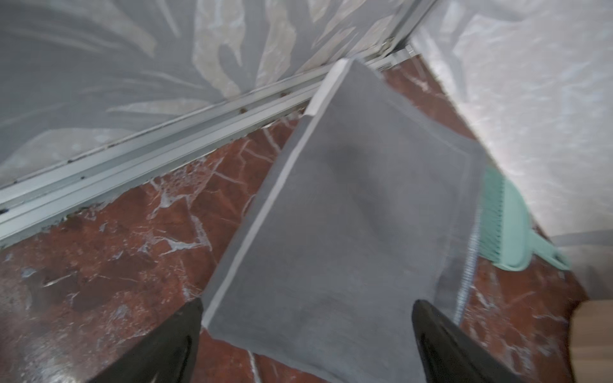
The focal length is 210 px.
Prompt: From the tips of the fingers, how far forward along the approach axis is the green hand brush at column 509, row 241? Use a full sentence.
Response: Only counting the approach direction, the green hand brush at column 509, row 241 is forward of the fingertip plane by 5.8 inches.

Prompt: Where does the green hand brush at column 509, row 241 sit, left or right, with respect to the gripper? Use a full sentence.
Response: Compared with the jaws, the green hand brush at column 509, row 241 is off to the right.

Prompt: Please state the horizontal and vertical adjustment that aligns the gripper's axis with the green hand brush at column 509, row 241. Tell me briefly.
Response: The gripper should go 10.0 inches right and 3.4 inches down.

